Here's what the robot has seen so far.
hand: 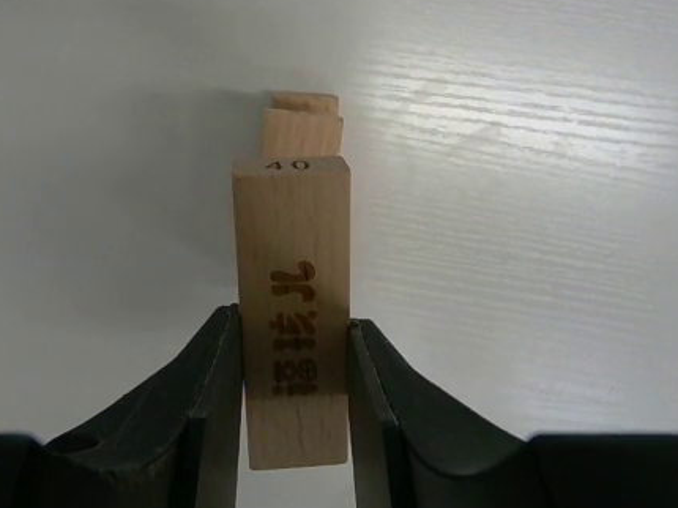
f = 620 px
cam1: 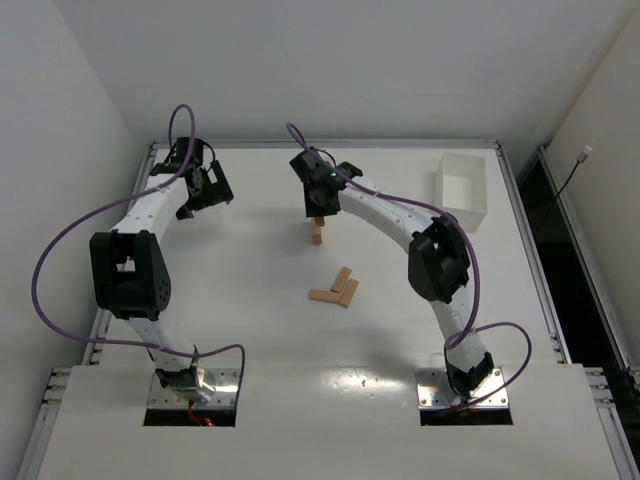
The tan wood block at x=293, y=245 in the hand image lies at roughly 12.8 cm from the camera.
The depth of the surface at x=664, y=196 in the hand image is 25.4 cm.
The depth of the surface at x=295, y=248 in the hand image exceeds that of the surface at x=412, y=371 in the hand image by 2.3 cm.
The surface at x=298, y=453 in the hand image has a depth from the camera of 14.5 cm.
